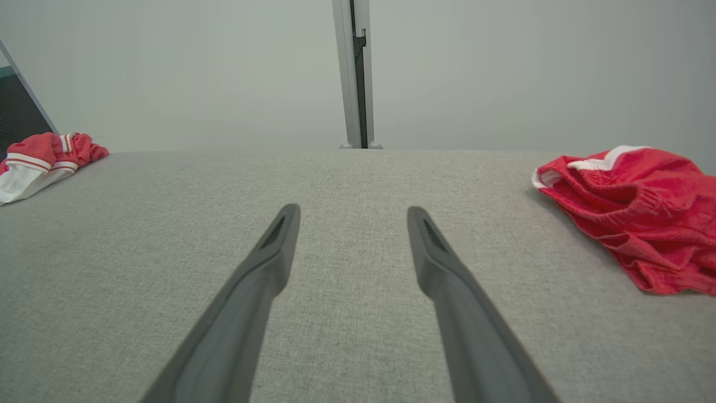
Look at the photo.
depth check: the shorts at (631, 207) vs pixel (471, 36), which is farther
pixel (471, 36)

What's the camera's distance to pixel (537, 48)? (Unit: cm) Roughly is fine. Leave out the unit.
53

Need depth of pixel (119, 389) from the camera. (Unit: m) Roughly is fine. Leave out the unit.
0.16

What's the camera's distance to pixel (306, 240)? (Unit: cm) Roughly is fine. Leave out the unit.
24

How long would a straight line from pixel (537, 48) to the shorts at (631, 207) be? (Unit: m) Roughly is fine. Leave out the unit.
0.49

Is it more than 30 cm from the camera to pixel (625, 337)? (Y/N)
N

